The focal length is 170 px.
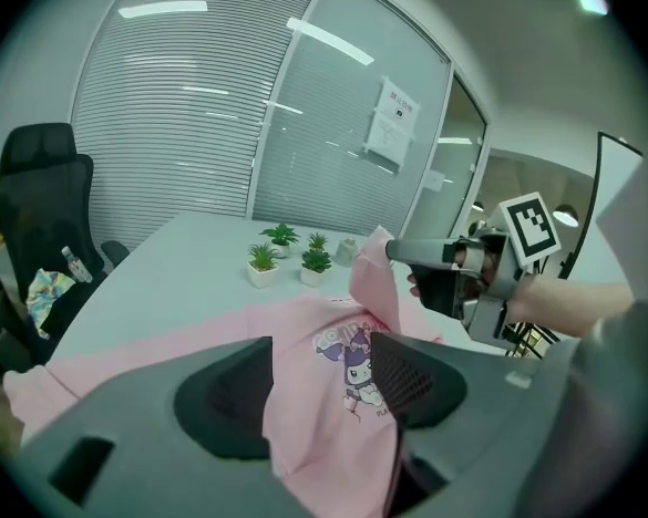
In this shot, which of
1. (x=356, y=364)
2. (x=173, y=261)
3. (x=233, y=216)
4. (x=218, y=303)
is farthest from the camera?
(x=233, y=216)

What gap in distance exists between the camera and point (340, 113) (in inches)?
27.18

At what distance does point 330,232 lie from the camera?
2.883ft

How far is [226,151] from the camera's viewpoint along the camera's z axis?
59.6cm

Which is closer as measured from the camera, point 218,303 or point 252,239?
point 218,303

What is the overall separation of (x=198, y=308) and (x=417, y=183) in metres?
1.407

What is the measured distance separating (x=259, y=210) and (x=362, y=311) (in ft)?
2.309

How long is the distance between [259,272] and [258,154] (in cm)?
62.2

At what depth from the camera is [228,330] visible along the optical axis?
0.229m

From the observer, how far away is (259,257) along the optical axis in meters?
0.334

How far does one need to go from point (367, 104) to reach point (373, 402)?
46.29 inches

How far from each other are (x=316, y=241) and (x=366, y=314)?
26.5 cm

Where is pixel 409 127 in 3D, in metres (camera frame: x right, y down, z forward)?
(0.556, -0.839, 0.845)

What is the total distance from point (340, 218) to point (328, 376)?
2.969ft

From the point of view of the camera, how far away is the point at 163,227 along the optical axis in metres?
0.432

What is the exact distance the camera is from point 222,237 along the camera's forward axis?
1.647 feet

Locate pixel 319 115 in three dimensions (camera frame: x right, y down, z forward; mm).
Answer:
(-16, -702, 665)

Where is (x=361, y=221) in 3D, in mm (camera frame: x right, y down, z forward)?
(249, -245, 1077)

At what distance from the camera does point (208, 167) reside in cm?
59.7

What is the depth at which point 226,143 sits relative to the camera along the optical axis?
57.8 centimetres

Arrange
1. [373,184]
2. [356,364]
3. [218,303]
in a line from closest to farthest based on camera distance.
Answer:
[356,364] → [218,303] → [373,184]

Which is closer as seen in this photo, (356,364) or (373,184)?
(356,364)

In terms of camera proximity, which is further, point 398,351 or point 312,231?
point 312,231
